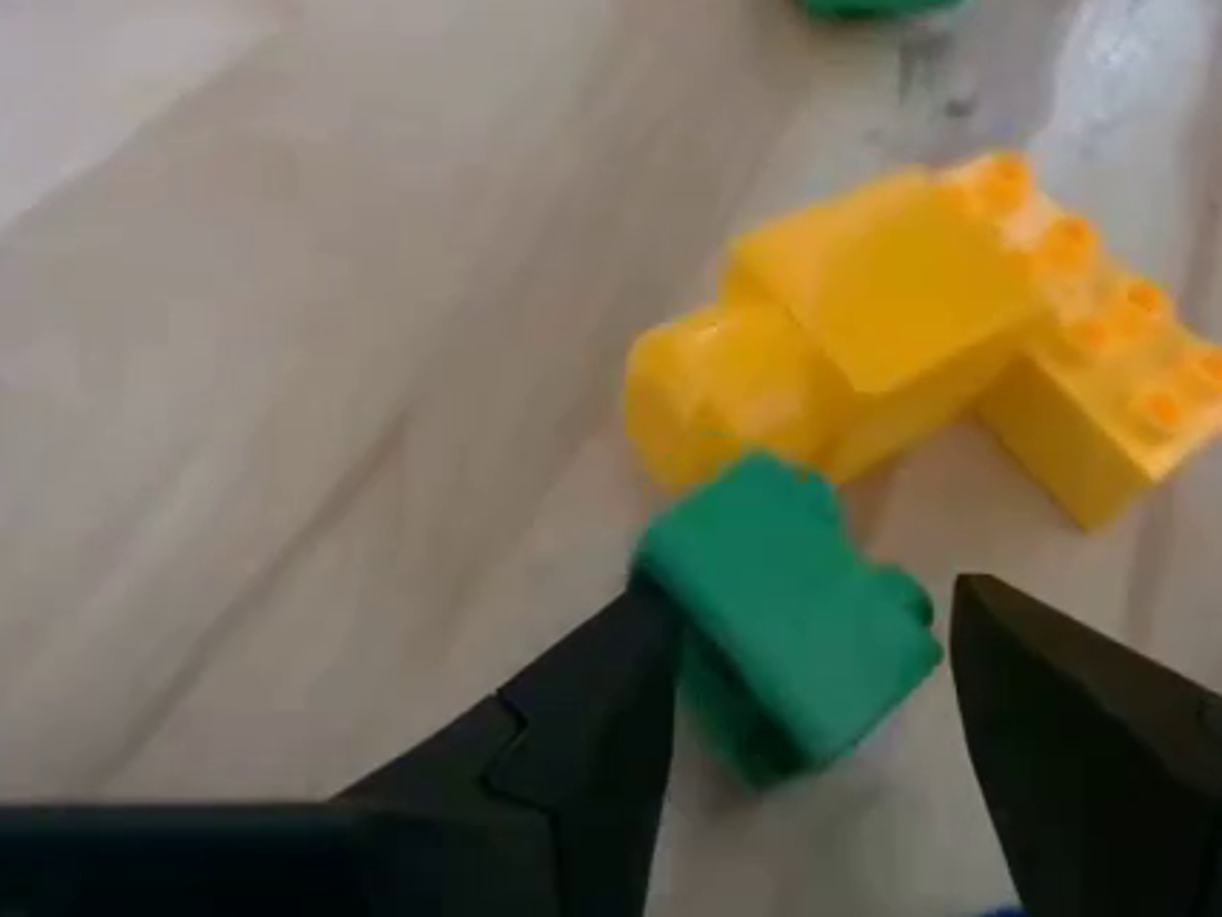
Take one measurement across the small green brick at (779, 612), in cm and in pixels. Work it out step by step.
Physical size ≈ 3.1 cm
Edges: (698, 489), (864, 739)
Apparent size = √((864 - 698)² + (739 - 489)²) = 300 px
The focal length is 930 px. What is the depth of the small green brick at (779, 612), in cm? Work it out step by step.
Depth = focal length · physical size / apparent size = 930 · 3.1 / 300 = 9.6 cm
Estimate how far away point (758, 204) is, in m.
0.18
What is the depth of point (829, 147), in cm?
19.0
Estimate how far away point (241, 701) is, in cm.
11.3
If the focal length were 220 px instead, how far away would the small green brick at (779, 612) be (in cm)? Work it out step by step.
Depth = focal length · physical size / apparent size = 220 · 3.1 / 300 = 2.3 cm
